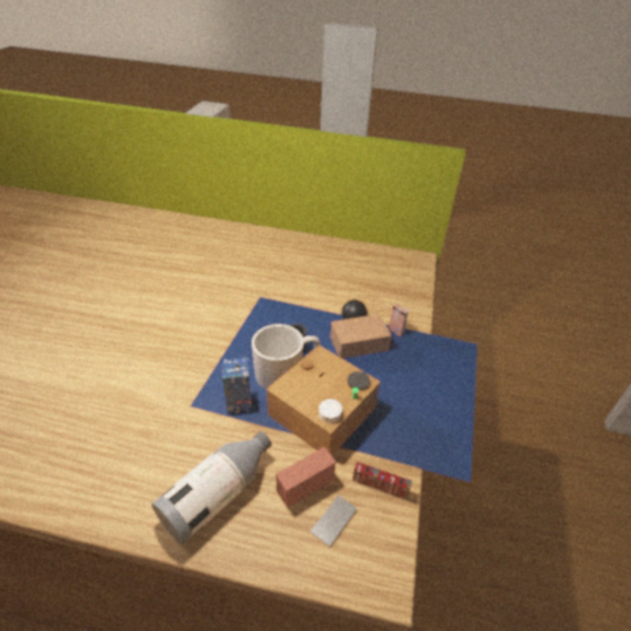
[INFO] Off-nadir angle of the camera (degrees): 49
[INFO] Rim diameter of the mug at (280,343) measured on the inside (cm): 8.3
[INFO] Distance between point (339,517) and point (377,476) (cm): 8.0
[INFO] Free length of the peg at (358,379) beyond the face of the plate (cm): 0.7
